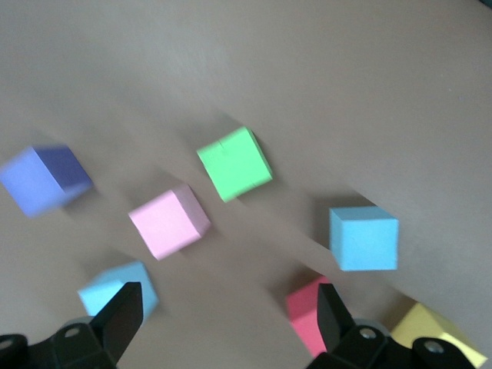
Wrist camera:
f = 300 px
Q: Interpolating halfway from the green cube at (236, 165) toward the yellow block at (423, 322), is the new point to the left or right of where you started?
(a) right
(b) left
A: (a)
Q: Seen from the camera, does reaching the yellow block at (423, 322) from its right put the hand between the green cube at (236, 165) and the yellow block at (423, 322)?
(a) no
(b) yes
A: (a)
